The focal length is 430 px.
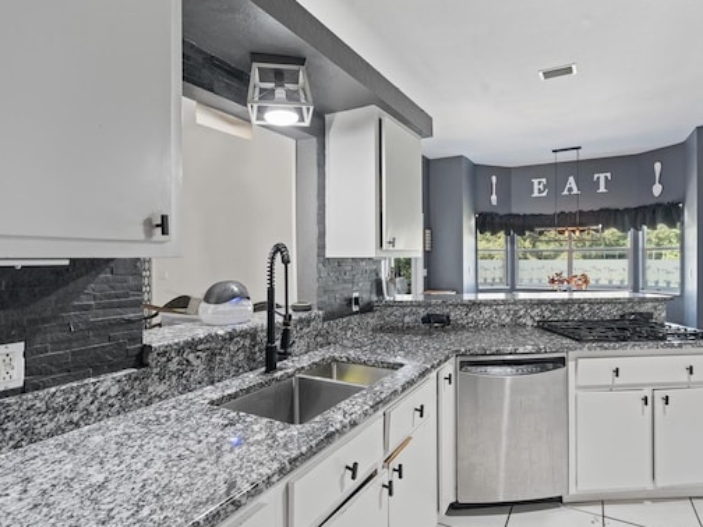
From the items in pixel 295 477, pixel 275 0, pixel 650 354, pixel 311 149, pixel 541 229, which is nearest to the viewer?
pixel 295 477

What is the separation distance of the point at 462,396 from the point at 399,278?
3646mm

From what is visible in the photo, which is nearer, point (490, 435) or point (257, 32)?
point (257, 32)

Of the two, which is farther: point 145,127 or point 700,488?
point 700,488

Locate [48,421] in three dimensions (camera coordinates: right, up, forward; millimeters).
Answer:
(-818, -430, 1245)

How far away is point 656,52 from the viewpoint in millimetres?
2978

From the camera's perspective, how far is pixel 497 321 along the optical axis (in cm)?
291

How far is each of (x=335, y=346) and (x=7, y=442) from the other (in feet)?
4.78

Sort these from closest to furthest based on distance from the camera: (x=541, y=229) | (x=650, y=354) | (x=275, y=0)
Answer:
1. (x=275, y=0)
2. (x=650, y=354)
3. (x=541, y=229)

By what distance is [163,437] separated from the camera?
1.23 m

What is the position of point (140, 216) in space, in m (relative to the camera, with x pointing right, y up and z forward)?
(-0.54, 0.12, 1.16)

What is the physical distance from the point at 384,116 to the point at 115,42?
1.70 metres

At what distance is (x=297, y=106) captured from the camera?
195 centimetres

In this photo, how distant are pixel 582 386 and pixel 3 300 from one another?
245 cm

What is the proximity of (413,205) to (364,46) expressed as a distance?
1.17 metres

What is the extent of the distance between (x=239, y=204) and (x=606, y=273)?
5651 mm

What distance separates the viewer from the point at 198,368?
1.68 metres

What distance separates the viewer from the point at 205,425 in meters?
1.30

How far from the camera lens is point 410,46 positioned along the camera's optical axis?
3.00 metres

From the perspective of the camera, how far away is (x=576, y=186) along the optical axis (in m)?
6.69

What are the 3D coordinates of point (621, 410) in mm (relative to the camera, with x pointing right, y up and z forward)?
(1464, -797, 2238)

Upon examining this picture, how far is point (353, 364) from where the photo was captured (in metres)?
2.08

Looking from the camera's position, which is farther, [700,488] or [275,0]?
[700,488]
